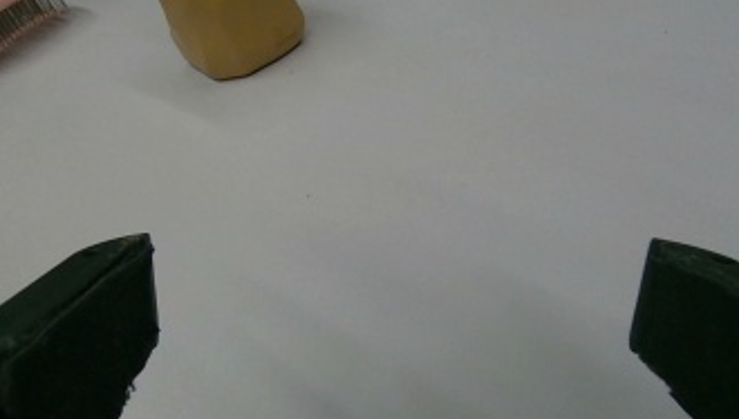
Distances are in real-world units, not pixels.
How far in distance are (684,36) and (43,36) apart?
46.5 centimetres

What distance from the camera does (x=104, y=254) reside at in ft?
0.253

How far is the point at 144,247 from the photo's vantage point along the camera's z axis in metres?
0.083

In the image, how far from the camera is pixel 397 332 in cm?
17.1

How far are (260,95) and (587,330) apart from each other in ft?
0.699

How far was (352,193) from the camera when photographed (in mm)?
220

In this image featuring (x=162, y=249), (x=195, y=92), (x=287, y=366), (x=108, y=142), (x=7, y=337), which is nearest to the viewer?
(x=7, y=337)

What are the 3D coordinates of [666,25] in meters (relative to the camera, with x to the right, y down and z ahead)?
(0.165, -0.103, 0.280)

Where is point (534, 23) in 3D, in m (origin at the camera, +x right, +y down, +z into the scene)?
(0.100, -0.113, 0.302)

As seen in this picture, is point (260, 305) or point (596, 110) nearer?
point (260, 305)

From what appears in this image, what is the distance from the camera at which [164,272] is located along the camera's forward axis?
203 millimetres

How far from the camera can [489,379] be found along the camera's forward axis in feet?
0.510

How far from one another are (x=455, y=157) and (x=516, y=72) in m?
0.076

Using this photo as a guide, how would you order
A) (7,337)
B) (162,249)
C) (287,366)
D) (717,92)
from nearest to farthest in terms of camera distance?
(7,337) → (287,366) → (162,249) → (717,92)

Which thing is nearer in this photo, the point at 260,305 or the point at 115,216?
the point at 260,305

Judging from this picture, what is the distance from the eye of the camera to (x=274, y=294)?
188mm

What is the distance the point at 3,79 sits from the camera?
352mm

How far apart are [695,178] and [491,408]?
0.129 m

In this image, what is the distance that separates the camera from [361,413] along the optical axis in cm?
15.3

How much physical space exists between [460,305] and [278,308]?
67mm

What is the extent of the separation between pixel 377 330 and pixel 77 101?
0.881 ft

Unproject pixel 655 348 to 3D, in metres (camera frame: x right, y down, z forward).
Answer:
(0.047, 0.023, 0.082)

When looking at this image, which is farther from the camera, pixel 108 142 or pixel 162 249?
pixel 108 142
